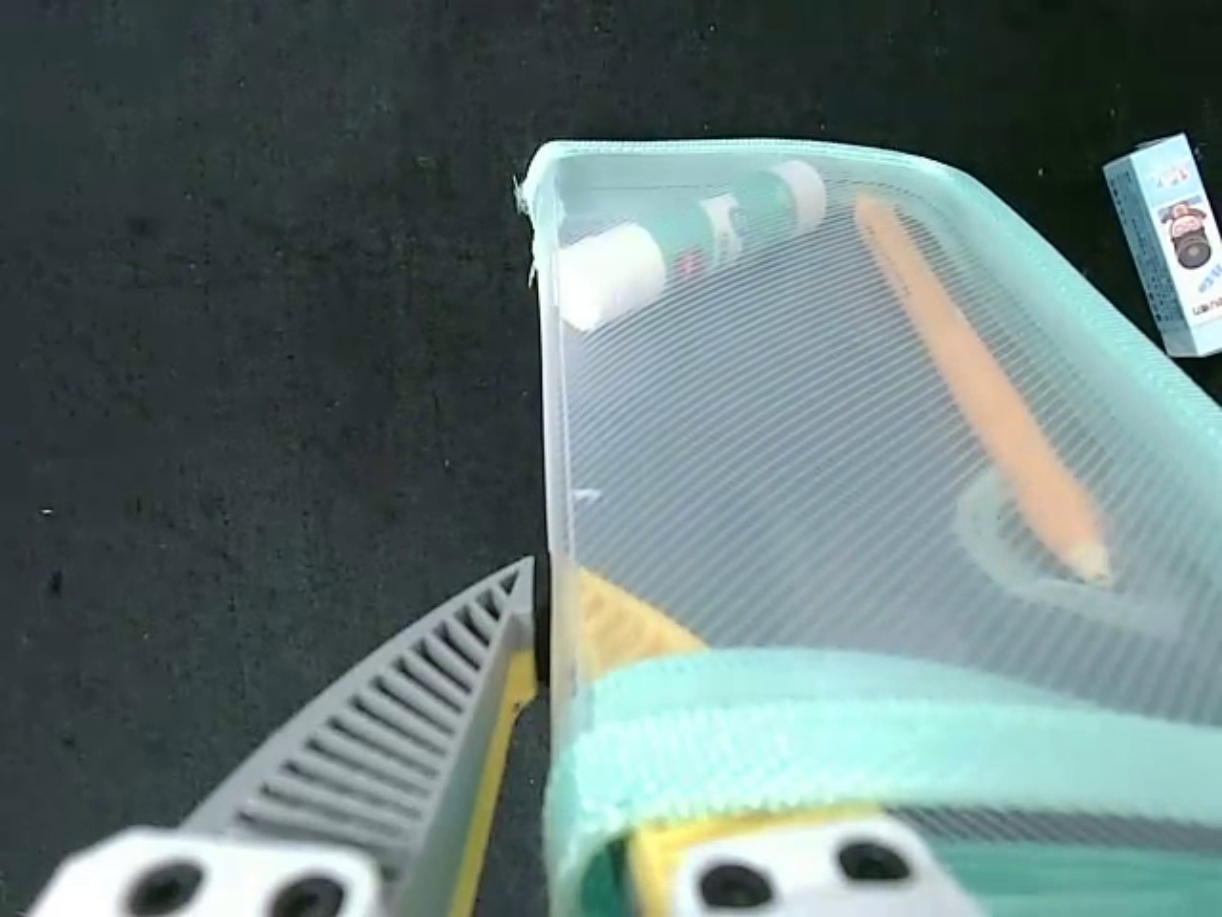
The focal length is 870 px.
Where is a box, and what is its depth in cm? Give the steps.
Pixel: (1169, 247)
Endpoints: (1142, 146), (1212, 355)
Size in the image = √((1212 - 1142)² + (355 - 146)²) = 220 px
Real size ≈ 6.1 cm
Depth = focal length · real size / size in the image = 870 · 6.1 / 220 = 24.1 cm
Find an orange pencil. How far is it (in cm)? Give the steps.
Pixel: (974, 392)
Endpoints: (957, 405), (1004, 376)
Size in the image = √((1004 - 957)² + (405 - 376)²) = 55 px
Real size ≈ 1.3 cm
Depth = focal length · real size / size in the image = 870 · 1.3 / 55 = 20.6 cm
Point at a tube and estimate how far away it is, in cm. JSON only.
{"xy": [678, 247], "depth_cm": 24.8}
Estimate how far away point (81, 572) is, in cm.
29.0
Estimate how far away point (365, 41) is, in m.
0.267
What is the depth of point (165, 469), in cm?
28.4
